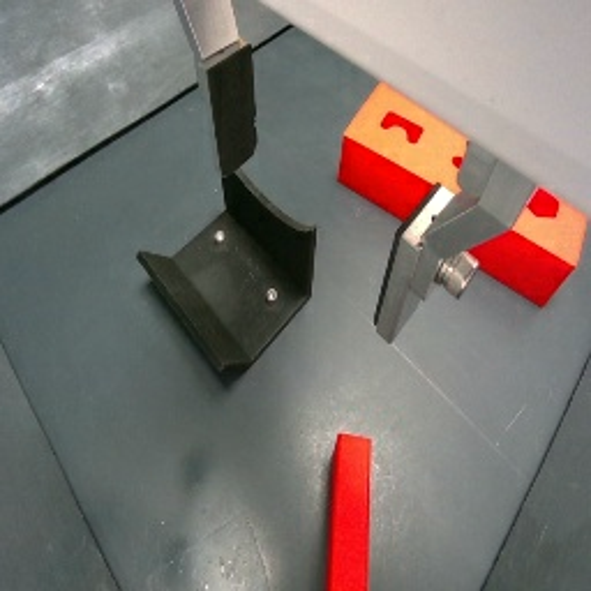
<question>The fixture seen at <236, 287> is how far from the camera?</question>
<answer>0.343 meters.</answer>
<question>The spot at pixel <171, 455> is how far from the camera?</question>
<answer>0.282 meters.</answer>
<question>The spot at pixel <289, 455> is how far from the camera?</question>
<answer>0.283 meters.</answer>
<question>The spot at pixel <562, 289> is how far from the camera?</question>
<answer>0.355 meters.</answer>
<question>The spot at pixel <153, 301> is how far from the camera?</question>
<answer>0.343 meters.</answer>
